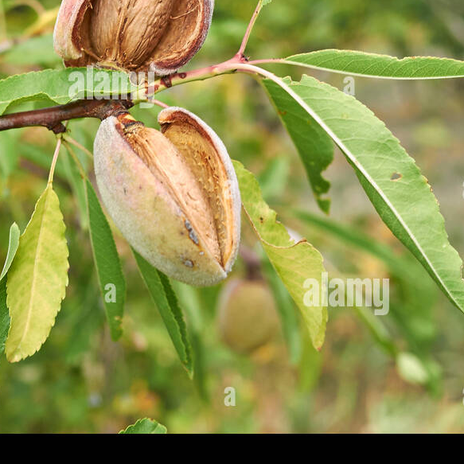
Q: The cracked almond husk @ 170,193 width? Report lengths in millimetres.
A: About 27 millimeters.
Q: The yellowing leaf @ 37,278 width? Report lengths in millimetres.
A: About 13 millimeters.
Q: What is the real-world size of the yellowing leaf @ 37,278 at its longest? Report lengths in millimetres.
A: Estimated 37 millimeters.
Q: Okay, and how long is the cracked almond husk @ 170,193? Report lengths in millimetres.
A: I'd guess 40 millimeters.
